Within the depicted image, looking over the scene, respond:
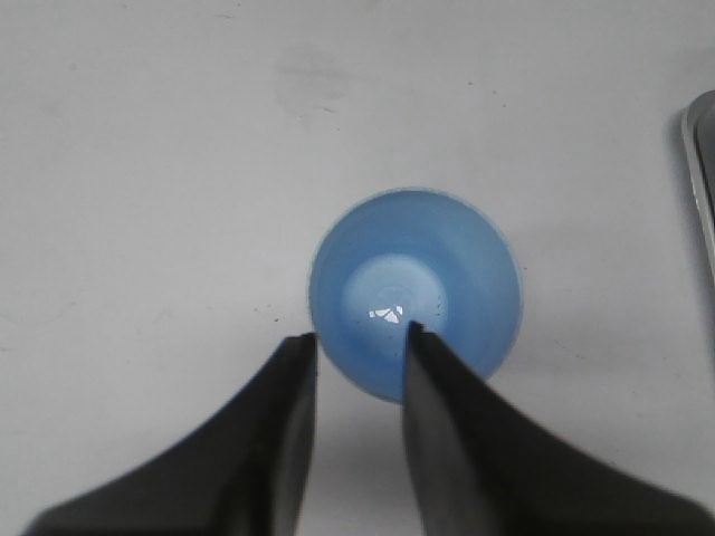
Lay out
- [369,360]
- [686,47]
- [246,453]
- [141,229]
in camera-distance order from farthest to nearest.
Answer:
[686,47] → [141,229] → [369,360] → [246,453]

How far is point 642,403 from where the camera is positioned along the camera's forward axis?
265mm

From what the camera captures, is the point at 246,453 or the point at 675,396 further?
the point at 675,396

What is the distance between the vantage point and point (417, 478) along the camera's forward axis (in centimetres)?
10.8

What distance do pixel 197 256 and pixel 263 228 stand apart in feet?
0.11

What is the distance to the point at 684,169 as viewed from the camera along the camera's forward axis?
28.8 centimetres

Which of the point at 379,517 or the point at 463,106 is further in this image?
the point at 463,106

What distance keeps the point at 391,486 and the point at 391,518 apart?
0.01 metres

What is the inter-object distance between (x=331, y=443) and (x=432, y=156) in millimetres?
151

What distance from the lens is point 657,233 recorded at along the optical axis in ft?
0.92

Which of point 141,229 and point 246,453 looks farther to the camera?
point 141,229

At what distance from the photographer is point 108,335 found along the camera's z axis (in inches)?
10.32

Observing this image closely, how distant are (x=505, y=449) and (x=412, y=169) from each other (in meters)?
0.22

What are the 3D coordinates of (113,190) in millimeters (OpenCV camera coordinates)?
(-122, -26, 275)

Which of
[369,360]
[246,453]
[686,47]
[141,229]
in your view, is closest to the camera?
[246,453]

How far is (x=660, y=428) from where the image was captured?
26.3cm

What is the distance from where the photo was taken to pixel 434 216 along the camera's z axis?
0.21 m

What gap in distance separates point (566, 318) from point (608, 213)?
0.06 meters

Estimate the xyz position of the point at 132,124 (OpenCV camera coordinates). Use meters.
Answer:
(-0.115, -0.061, 0.282)

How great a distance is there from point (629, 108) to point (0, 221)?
1.069 ft

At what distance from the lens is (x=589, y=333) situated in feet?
0.89

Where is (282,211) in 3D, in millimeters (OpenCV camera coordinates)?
(-39, -16, 277)

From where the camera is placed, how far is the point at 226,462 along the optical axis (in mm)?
70
